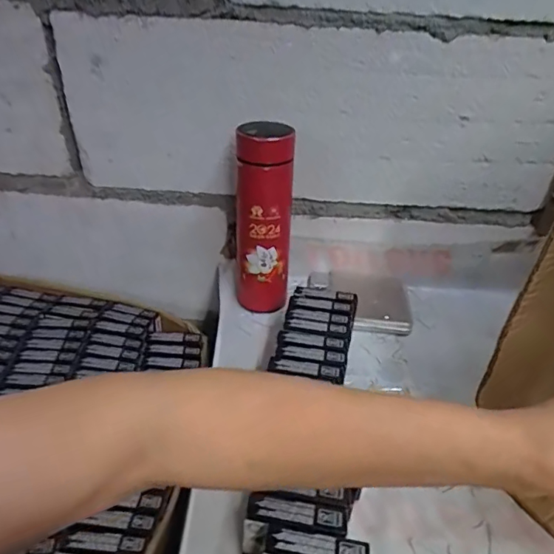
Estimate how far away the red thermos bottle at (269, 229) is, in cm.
57.3
